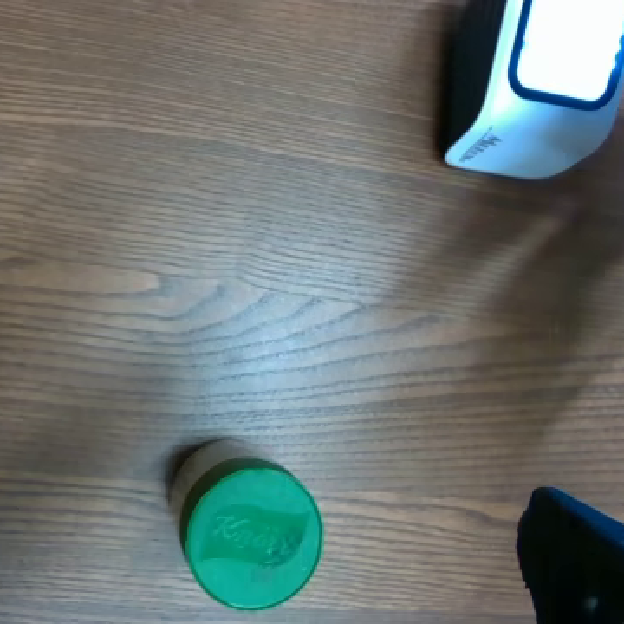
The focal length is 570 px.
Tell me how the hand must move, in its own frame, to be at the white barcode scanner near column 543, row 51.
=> Right: 17.3cm, up: 6.7cm and forward: 28.9cm
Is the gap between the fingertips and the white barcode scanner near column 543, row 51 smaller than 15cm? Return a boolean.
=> False
